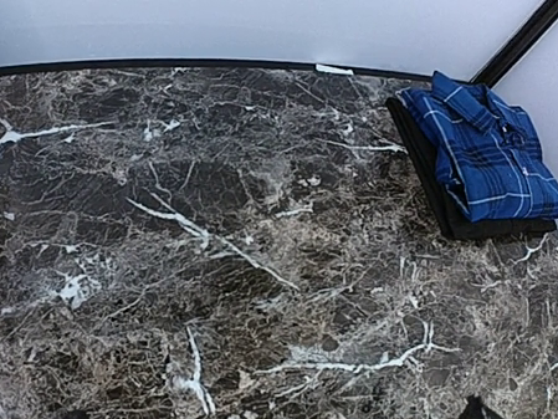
Of the point at x=62, y=373 and the point at x=290, y=303, the shallower in depth is the point at x=62, y=373.
Relative to the camera, the point at x=511, y=414 is deeper than the point at x=144, y=374 by 10.3 cm.
In camera coordinates, the point at x=59, y=60 has a depth of 41.9 cm.
